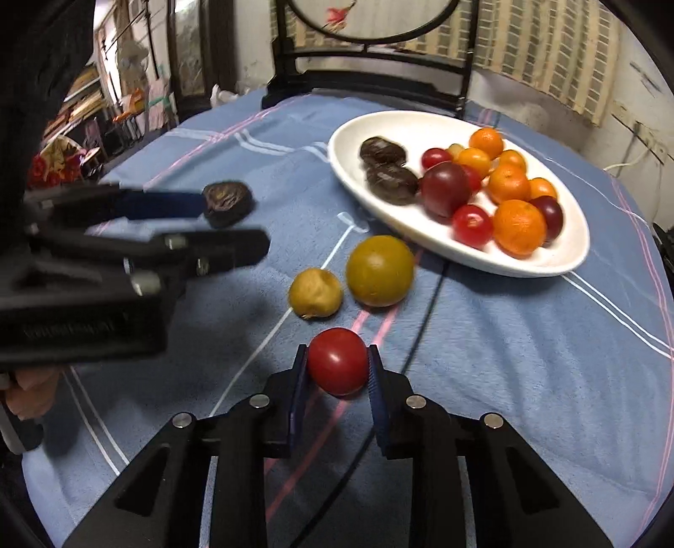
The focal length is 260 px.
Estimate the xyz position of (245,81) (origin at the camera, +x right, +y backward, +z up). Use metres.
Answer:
(-0.564, -1.134, 1.246)

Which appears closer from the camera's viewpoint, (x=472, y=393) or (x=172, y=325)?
(x=472, y=393)

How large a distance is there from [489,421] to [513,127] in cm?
56.4

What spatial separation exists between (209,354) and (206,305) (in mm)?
34

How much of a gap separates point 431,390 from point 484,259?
7.4cm

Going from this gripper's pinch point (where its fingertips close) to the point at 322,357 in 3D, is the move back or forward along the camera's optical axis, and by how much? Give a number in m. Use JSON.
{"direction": "back", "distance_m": 0.021}

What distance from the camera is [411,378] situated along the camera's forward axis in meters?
0.123

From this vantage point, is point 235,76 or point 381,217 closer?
point 381,217

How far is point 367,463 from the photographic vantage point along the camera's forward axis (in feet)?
0.325

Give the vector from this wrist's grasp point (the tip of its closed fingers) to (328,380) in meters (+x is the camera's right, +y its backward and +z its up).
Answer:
(-0.005, 0.023, -0.004)

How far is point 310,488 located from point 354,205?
0.620 ft

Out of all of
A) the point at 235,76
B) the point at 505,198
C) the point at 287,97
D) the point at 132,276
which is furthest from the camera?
the point at 235,76

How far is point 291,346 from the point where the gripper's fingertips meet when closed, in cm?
2.7

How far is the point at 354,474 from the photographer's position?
0.315ft

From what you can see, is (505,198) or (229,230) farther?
(505,198)

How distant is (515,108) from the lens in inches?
25.19

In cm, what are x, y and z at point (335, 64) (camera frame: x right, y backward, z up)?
(-1.1, -87.4, 103.3)

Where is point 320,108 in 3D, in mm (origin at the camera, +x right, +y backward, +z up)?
(-29, -347, 289)

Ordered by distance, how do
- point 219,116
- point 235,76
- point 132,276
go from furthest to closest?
point 235,76, point 219,116, point 132,276

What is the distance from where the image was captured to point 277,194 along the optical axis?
0.679 ft

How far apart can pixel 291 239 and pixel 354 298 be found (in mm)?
65

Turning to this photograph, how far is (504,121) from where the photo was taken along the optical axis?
37.1 cm

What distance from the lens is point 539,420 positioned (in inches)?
3.92

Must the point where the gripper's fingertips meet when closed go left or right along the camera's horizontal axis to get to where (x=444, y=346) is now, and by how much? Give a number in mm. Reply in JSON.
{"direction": "right", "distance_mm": 57}

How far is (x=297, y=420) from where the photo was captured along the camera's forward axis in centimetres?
7.6

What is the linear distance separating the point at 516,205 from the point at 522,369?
0.112m

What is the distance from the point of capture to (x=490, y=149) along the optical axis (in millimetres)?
220
